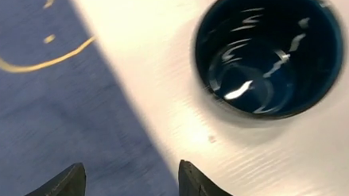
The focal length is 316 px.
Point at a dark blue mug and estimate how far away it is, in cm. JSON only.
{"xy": [269, 48], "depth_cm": 25.6}
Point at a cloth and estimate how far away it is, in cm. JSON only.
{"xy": [5, 88], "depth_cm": 31.3}
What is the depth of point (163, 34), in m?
0.292
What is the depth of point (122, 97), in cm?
29.0
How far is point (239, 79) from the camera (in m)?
0.269
